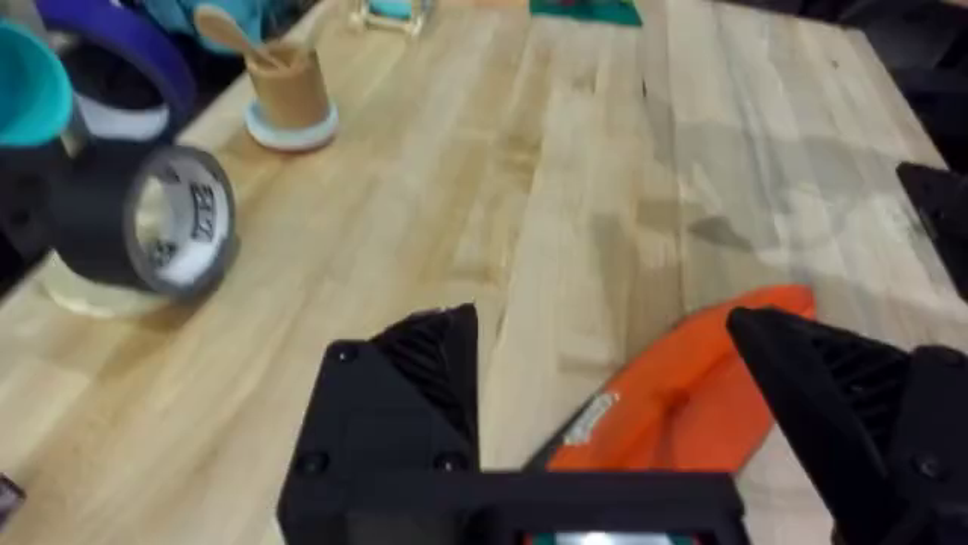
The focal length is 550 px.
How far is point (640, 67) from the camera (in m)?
0.687
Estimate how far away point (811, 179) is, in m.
0.566
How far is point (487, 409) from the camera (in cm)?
34.5
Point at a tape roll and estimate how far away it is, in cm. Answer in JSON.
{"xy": [173, 264], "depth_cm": 36.1}
